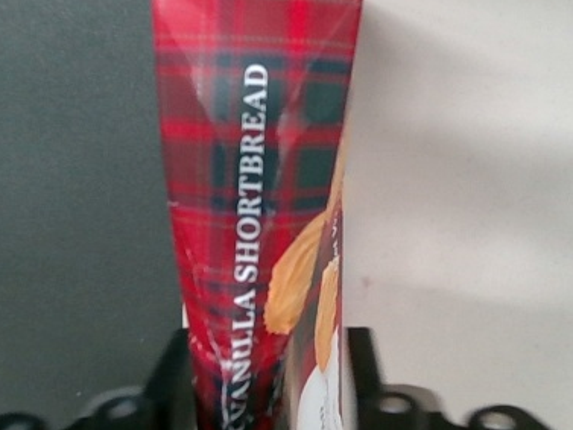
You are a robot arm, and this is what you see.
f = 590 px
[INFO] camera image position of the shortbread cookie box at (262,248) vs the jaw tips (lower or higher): higher
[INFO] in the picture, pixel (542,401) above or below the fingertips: below
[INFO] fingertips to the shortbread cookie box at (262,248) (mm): 65
